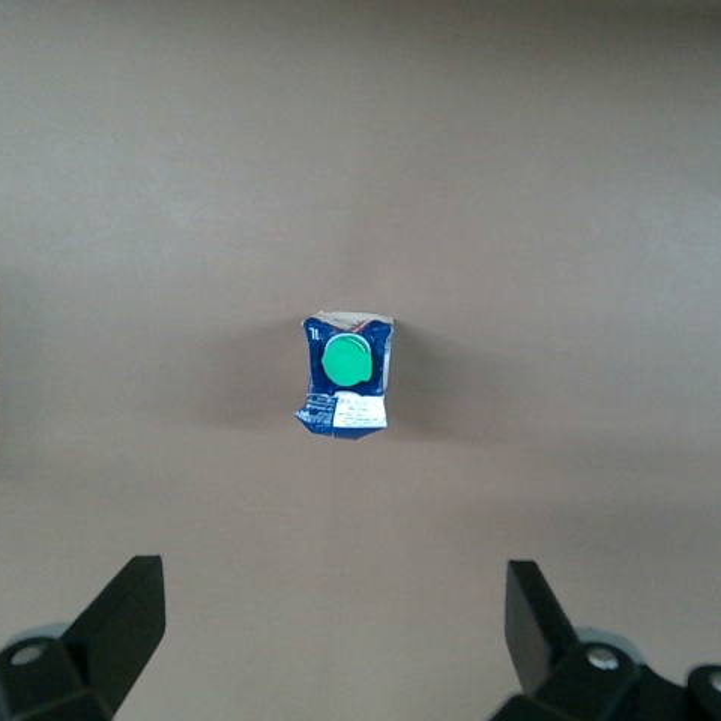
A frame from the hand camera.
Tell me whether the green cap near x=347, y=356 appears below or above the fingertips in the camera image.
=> Above
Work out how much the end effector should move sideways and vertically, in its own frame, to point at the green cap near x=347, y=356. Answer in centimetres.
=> Left 0.8 centimetres; up 3.9 centimetres
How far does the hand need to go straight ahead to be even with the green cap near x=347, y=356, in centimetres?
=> 22.0 centimetres
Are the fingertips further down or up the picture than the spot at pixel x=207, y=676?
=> Up
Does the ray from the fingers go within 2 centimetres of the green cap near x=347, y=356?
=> No
